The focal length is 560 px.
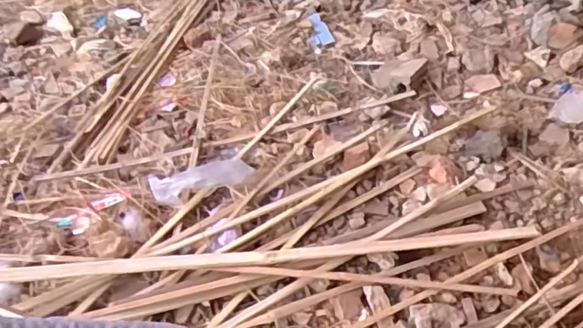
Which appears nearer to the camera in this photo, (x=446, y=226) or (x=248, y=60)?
(x=446, y=226)

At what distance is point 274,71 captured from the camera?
1517 millimetres

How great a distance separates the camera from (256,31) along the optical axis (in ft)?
5.592

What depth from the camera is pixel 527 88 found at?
56.71 inches

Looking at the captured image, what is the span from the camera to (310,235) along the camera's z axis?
1093mm

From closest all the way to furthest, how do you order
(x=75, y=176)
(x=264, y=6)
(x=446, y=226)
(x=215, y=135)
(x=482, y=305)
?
(x=482, y=305) < (x=446, y=226) < (x=75, y=176) < (x=215, y=135) < (x=264, y=6)

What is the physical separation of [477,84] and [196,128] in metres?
0.742

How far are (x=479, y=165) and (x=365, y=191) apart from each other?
26.3 centimetres

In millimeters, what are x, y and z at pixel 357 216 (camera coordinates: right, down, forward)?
(134, 107, 1133)

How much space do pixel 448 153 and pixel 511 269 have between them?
31.0cm

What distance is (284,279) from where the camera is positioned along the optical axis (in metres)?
1.001

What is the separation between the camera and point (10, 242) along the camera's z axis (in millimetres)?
1109

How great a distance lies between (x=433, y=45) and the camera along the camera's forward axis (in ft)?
5.219

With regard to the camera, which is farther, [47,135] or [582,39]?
[582,39]

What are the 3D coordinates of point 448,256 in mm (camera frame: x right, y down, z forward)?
(298, 175, 1053)

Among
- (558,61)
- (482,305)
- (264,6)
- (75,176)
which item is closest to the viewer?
(482,305)

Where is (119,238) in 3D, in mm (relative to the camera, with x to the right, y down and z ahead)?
(-326, 141, 1057)

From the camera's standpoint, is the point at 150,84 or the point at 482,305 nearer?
the point at 482,305

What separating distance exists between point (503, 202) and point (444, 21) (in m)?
0.745

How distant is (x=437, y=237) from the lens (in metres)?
1.047

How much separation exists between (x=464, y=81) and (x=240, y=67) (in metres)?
0.606

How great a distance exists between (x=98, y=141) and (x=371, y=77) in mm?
723

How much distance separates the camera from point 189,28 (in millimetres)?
1715
